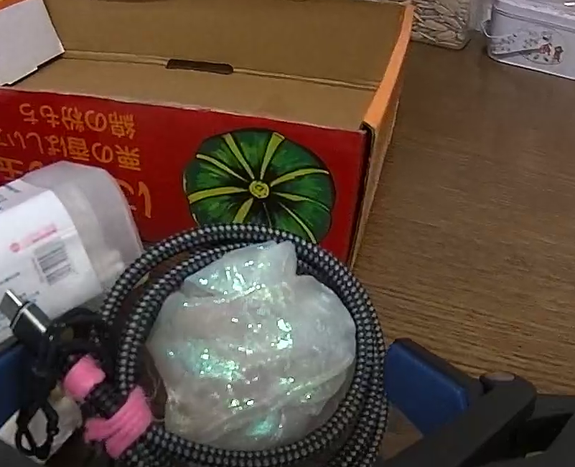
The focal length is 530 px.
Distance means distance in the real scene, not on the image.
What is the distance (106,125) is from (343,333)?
0.418 ft

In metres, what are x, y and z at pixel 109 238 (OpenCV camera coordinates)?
(-0.054, 0.002, 0.155)

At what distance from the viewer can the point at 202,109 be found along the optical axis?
0.600 ft

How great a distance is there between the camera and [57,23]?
0.43 m

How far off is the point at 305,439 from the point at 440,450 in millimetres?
56

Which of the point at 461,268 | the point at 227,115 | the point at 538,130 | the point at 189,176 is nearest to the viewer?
the point at 227,115

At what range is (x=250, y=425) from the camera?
116mm

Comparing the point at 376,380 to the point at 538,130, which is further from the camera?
the point at 538,130

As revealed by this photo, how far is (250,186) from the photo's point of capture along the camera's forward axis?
0.20 metres

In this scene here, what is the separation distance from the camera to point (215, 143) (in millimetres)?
189

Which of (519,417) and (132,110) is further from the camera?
(132,110)

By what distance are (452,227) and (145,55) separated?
30.2 centimetres

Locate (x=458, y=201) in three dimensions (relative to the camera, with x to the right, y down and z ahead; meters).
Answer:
(0.092, -0.016, 0.277)

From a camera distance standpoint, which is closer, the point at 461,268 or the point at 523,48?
the point at 461,268

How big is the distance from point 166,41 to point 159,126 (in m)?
0.26

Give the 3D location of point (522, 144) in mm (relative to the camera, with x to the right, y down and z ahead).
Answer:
(165, -60, 342)

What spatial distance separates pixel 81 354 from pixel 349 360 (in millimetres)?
63

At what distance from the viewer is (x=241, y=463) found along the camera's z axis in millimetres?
114

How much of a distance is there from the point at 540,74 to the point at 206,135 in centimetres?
42.5

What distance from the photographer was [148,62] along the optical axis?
0.43m

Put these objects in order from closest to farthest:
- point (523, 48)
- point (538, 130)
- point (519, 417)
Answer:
point (519, 417) < point (538, 130) < point (523, 48)

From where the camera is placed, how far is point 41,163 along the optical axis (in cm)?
22.0

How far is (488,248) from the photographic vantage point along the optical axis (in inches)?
9.66
